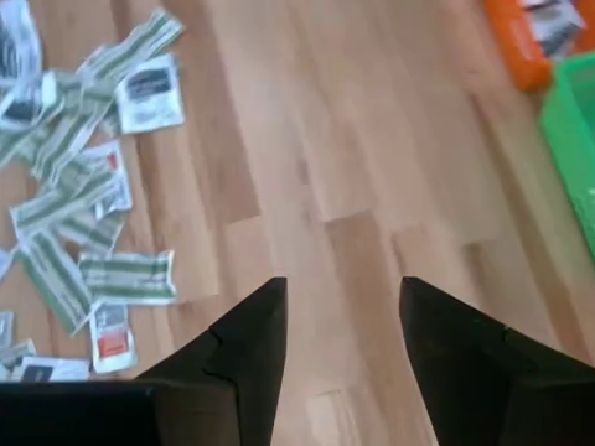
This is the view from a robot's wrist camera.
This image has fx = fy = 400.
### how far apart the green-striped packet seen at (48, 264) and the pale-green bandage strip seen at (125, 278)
About 6.5 centimetres.

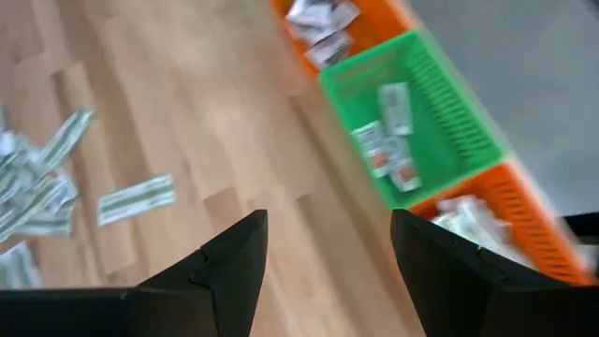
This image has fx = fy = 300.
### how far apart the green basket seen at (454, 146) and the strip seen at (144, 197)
About 33.7 centimetres.

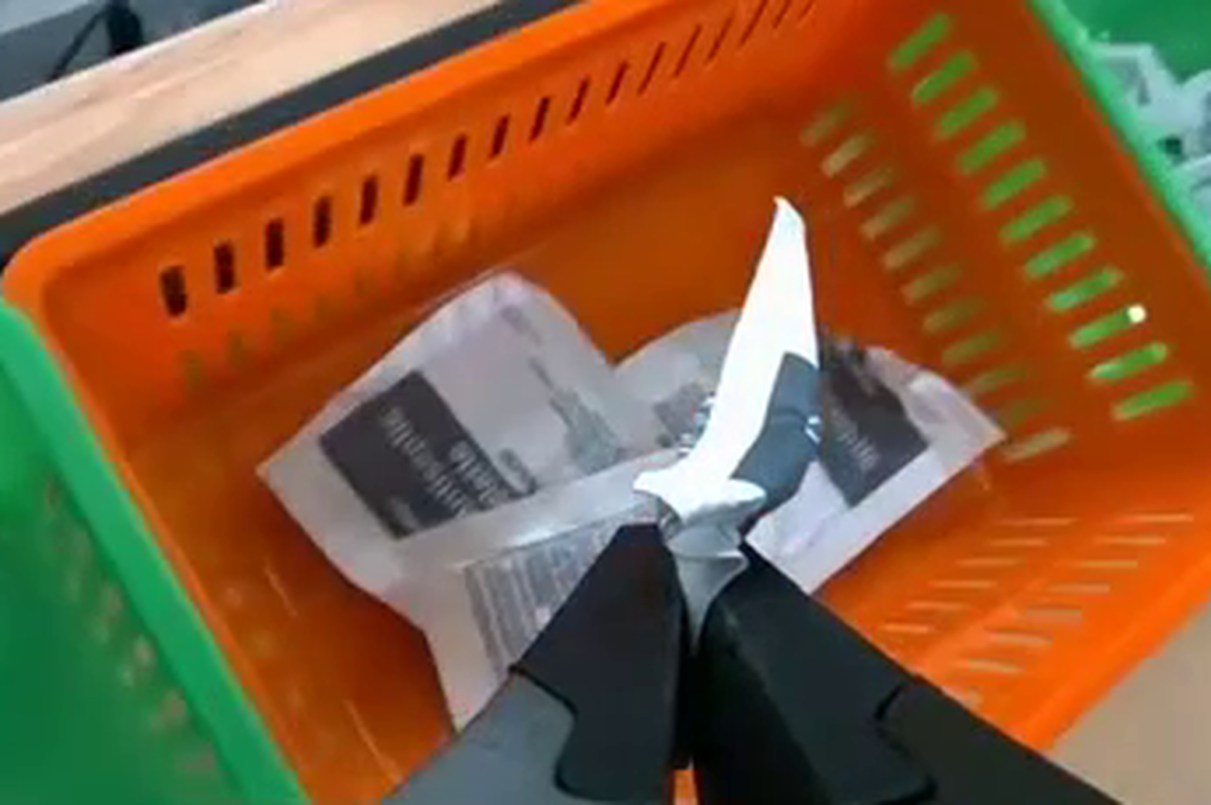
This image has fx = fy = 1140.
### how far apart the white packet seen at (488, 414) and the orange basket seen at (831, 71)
About 8.9 centimetres.

